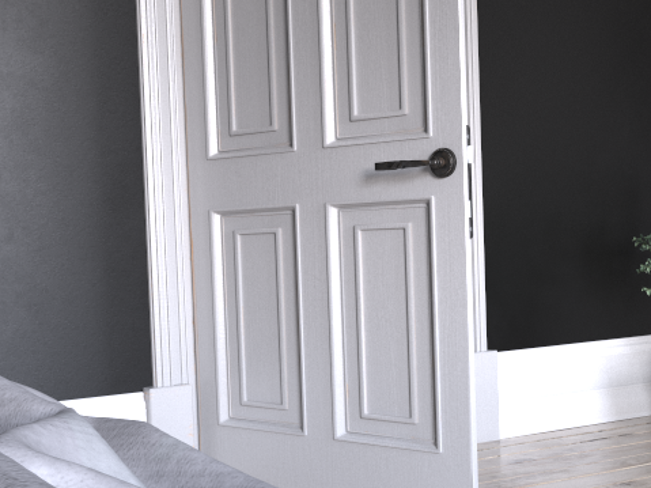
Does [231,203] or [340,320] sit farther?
[231,203]

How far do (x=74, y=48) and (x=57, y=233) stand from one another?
58 cm

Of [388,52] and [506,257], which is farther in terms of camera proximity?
[506,257]

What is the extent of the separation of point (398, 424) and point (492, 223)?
4.71 feet

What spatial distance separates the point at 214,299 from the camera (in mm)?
3854

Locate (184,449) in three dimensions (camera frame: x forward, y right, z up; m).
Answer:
(1.04, -0.12, -0.18)

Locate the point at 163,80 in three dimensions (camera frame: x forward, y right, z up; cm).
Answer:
(387, -52, 52)

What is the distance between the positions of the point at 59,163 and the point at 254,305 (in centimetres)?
75

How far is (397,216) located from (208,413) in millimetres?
994

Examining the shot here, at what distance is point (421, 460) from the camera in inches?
132

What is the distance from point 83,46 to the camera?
147 inches

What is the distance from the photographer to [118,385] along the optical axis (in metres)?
3.78

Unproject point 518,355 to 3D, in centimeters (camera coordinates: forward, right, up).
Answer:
(472, 74, -43)

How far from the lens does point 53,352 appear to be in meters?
3.66

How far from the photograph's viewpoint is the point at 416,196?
10.9ft

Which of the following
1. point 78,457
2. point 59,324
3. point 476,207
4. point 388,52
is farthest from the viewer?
point 476,207

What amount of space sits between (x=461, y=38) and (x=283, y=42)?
65 cm

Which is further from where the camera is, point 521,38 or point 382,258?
point 521,38

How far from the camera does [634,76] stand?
16.7 ft

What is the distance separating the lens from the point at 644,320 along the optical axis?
16.8ft

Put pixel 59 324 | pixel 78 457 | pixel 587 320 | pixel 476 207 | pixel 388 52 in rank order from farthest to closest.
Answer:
pixel 587 320 → pixel 476 207 → pixel 59 324 → pixel 388 52 → pixel 78 457

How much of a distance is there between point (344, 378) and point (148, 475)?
252 cm

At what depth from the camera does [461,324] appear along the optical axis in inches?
128
